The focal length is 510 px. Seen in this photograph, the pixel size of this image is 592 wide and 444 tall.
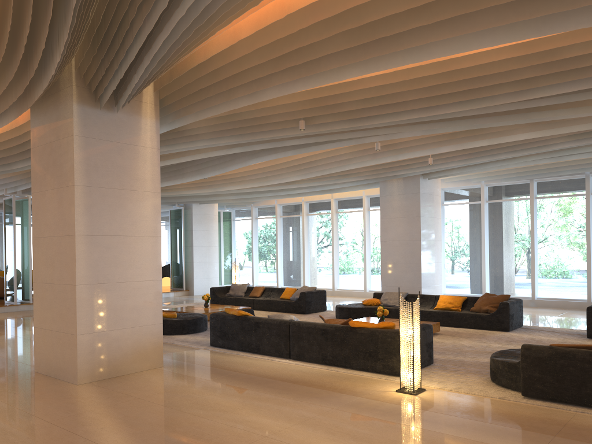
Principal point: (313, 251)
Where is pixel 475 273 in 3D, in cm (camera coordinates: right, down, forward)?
(484, 65, 1535)

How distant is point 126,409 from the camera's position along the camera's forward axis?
17.6 ft

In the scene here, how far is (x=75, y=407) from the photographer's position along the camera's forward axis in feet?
18.0

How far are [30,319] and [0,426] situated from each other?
9096 mm

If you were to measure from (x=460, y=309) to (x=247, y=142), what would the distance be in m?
5.56

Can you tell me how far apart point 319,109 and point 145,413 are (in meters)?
4.85

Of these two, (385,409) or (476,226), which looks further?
(476,226)

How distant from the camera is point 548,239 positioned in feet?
46.1

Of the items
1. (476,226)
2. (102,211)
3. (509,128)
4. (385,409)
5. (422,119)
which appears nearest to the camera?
(385,409)

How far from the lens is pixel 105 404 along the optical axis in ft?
18.3

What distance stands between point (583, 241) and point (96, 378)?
1222cm

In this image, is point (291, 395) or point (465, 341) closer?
point (291, 395)

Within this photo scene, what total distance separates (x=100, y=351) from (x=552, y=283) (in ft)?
38.9

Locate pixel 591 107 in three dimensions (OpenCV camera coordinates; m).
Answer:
(3.88, -2.01, 7.16)

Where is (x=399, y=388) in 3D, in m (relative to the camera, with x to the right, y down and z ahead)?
(0.99, 1.59, 5.94)

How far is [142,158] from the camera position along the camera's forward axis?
23.4 ft

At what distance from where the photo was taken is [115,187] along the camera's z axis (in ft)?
22.4

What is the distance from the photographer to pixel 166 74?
6.92m

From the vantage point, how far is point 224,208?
2212 cm

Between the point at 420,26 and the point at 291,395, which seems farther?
the point at 291,395

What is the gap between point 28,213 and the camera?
15322 millimetres

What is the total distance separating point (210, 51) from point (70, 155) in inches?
87.4

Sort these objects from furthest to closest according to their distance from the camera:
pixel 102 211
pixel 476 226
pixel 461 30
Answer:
pixel 476 226 > pixel 102 211 > pixel 461 30
